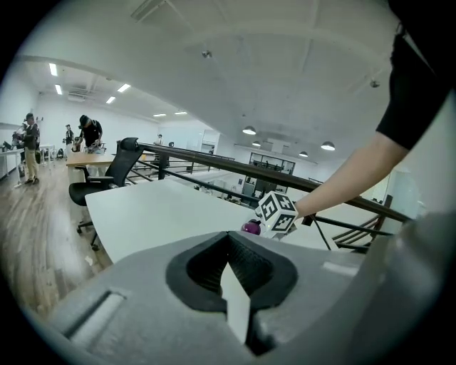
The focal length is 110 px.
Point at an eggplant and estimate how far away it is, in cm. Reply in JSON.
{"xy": [249, 229], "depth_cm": 29.9}
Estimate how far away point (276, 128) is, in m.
4.97
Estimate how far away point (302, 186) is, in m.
0.64
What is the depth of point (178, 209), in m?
0.48
